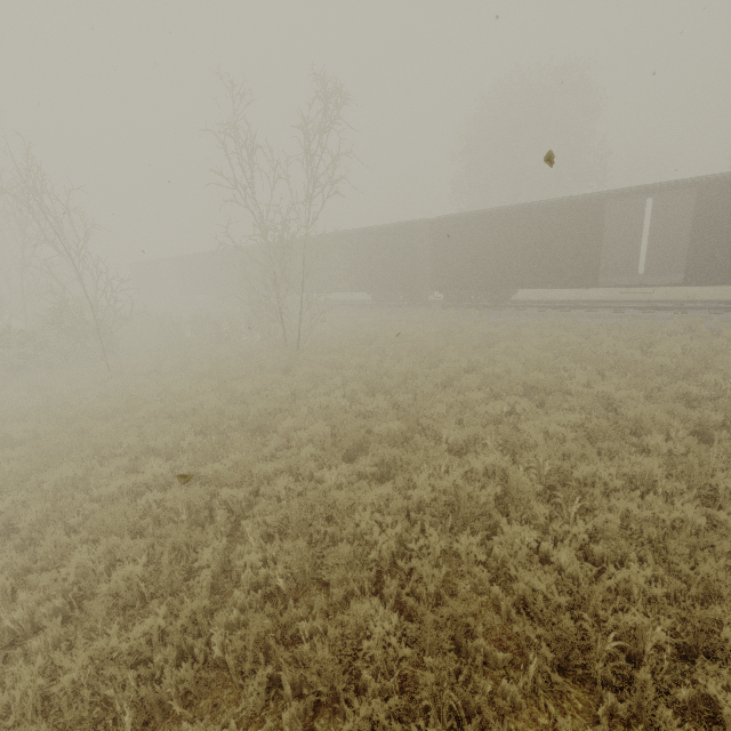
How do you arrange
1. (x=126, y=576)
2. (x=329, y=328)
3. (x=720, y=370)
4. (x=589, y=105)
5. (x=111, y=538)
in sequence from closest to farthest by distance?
(x=126, y=576) < (x=111, y=538) < (x=720, y=370) < (x=329, y=328) < (x=589, y=105)

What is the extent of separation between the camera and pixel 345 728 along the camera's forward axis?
3148mm

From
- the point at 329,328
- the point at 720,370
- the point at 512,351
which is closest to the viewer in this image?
the point at 720,370

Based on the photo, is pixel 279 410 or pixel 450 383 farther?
pixel 450 383

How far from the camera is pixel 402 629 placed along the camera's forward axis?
4.25m

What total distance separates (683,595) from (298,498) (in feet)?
17.1

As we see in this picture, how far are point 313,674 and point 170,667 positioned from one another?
1.66 m

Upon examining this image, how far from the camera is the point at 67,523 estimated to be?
259 inches

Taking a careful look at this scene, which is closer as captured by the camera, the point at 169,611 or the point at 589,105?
the point at 169,611

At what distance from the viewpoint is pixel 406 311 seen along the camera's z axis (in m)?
21.9

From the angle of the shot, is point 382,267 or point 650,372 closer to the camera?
point 650,372

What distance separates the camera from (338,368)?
45.6ft

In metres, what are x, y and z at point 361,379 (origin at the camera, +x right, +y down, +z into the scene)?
(-0.12, 0.43, 10.99)

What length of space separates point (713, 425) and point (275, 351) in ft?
47.4

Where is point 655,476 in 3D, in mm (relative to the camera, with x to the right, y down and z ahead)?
(4490, 1727, 5668)

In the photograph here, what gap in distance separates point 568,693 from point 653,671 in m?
0.84

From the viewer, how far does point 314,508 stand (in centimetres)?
569

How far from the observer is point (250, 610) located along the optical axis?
4.46 m

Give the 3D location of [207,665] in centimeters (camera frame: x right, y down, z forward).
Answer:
(-173, 329, 401)

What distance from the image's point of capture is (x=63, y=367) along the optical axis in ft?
57.2

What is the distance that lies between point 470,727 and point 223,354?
50.8 feet

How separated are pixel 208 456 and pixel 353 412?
11.8 ft

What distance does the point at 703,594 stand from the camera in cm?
411
